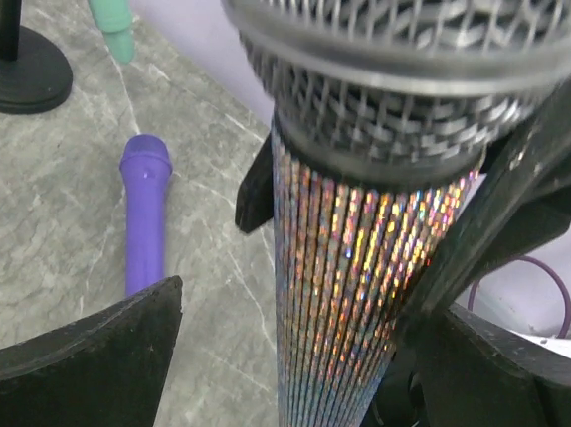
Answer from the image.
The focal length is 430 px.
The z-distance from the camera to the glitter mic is 0.077 metres.
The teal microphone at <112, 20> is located 0.346 metres from the end effector's fingertips.
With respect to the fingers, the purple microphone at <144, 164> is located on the left.
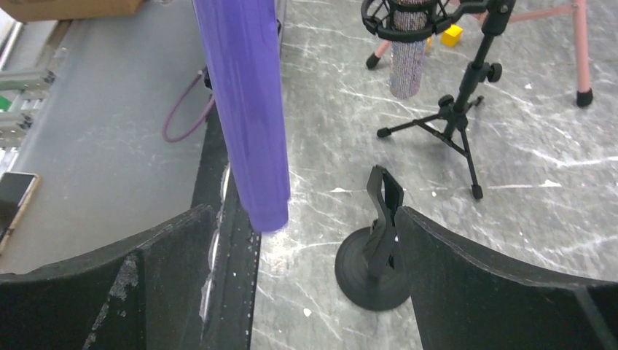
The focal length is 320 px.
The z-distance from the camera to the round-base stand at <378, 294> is 0.409 metres.
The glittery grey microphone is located 0.268 metres from the end effector's fingertips.
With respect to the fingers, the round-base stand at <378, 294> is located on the right.
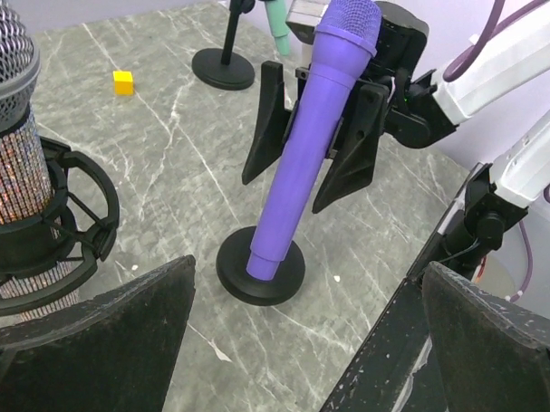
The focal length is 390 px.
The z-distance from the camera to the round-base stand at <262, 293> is 0.455 metres.
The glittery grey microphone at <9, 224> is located 0.135 metres from the end effector's fingertips.
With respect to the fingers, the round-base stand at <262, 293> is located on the left.
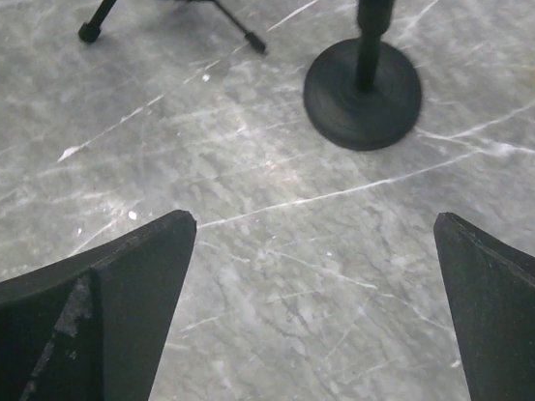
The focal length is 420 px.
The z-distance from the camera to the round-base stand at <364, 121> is 0.368 metres.
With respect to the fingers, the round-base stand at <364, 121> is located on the right.
